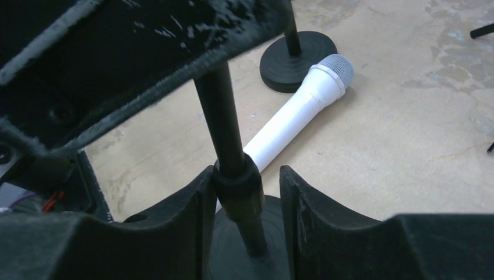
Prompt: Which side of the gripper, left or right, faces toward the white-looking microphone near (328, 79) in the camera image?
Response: right

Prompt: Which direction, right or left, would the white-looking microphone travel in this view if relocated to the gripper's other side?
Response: left

